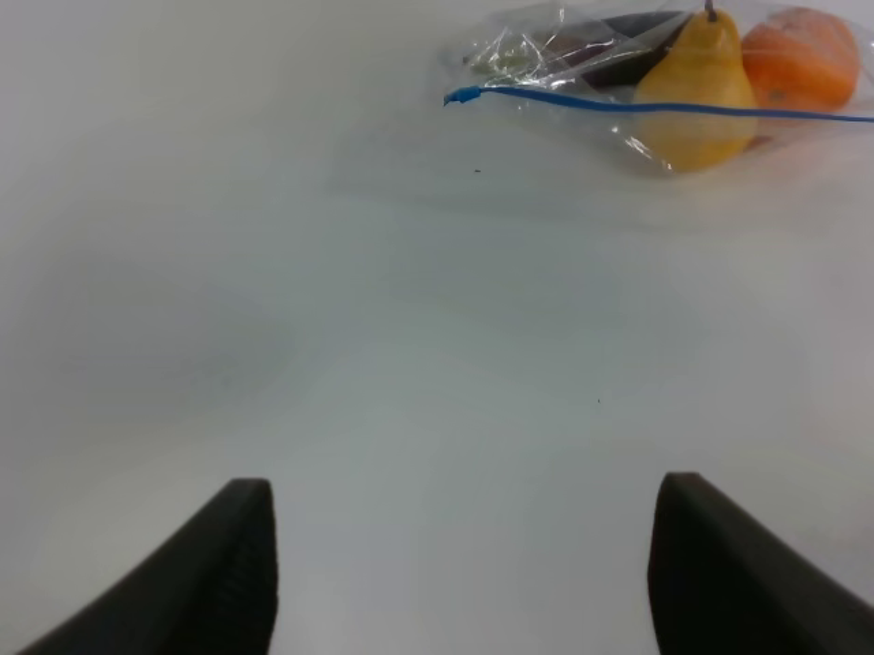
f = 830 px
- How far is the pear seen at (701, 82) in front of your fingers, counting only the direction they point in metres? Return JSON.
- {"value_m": 0.369}
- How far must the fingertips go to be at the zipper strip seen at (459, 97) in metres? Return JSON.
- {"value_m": 0.417}
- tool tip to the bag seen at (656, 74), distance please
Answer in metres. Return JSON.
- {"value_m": 0.405}
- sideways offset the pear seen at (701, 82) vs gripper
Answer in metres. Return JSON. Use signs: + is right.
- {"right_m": 0.139}
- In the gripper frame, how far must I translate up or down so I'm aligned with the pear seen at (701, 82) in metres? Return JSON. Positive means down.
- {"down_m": -0.023}
